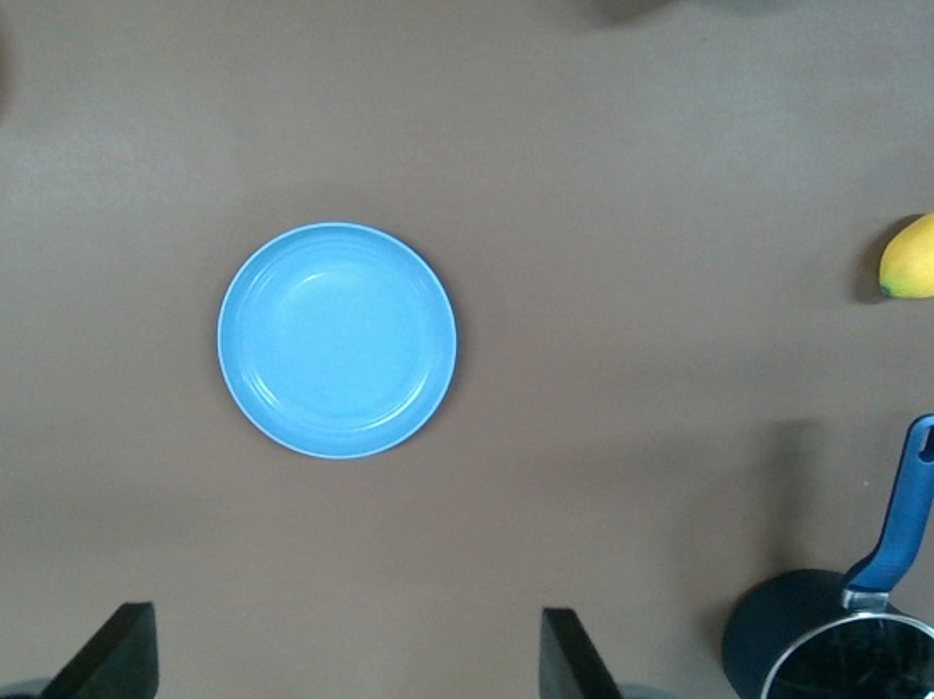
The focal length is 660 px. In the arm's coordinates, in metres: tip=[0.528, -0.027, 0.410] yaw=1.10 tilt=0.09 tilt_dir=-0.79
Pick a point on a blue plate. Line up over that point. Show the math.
Blue plate: at (335, 328)
Spot straight below the gripper: (393, 360)
Offset right in the picture: about -0.049 m
Offset up in the picture: about 0.028 m
Picture right, in the arm's axes = (cos(yaw), sin(yaw)) = (cos(1.10), sin(1.10)) = (0.454, 0.891)
Picture up, in the arm's axes = (-sin(yaw), cos(yaw)) = (-0.891, 0.454)
Move = offset right * picture right + offset up * picture up = -0.049 * (0.454, 0.891) + 0.028 * (-0.891, 0.454) = (-0.047, -0.031) m
Target = tip + move = (0.528, -0.027) + (-0.047, -0.031) = (0.481, -0.058) m
Length of the move = sqrt((-0.047)^2 + (-0.031)^2) = 0.056 m
Lined up before the move (within 0.02 m)? 0.056 >= 0.02, so no
